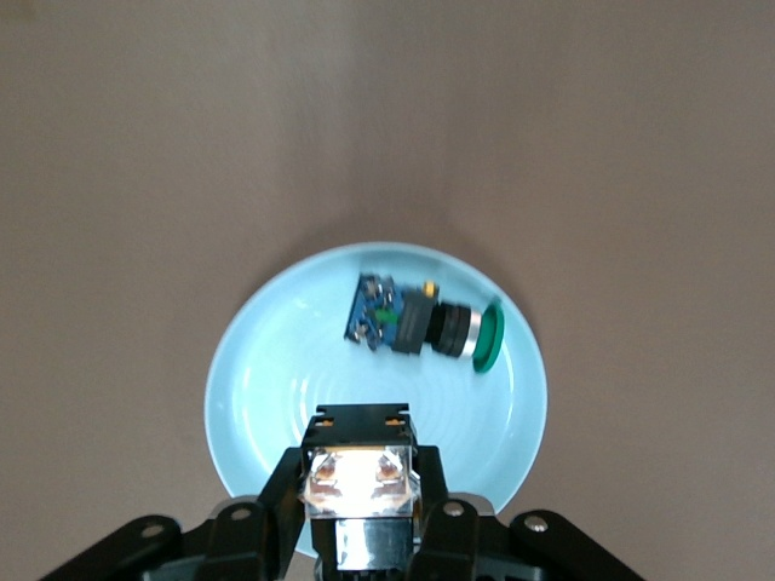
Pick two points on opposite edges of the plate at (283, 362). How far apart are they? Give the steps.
Real size ≈ 17.6 cm
Edge pixels: (213, 363), (545, 382)
Size in pixels = sqrt((545 - 213)^2 + (382 - 363)^2) = 333 px
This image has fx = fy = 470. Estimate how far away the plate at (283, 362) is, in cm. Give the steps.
Distance = focal length * real size / size in pixels = 470 * 17.6 / 333 = 24.8 cm
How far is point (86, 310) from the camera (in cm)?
24.7
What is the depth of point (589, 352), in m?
0.28
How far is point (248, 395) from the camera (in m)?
0.26
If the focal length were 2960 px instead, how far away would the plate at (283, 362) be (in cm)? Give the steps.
Distance = focal length * real size / size in pixels = 2960 * 17.6 / 333 = 156.4 cm
